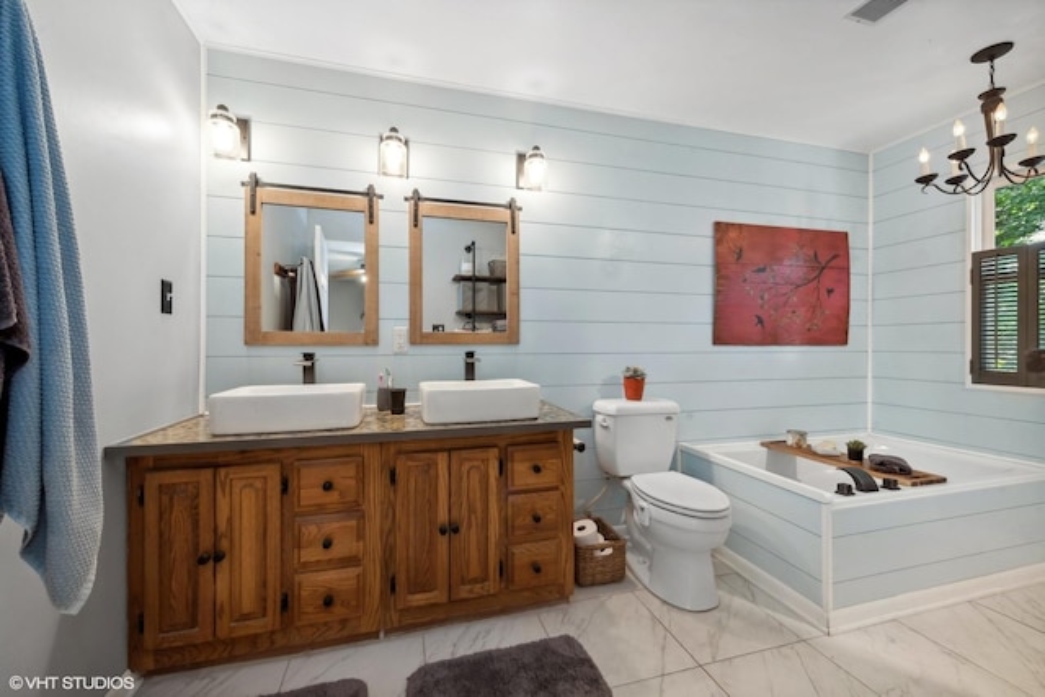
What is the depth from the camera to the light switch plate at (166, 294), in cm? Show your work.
Edges: (167, 279), (167, 314)
Actual span across the view ~ 13.6 cm
Span in the image = 314 - 279 = 35 px
Focal length ~ 420 px
Distance from the camera = focal length * actual span / span in the image = 420 * 13.6 / 35 = 163.2 cm
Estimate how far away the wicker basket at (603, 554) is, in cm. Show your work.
Edges: (598, 516), (598, 585)
Actual span across the view ~ 34.1 cm
Span in the image = 585 - 516 = 69 px
Distance from the camera = focal length * actual span / span in the image = 420 * 34.1 / 69 = 207.6 cm
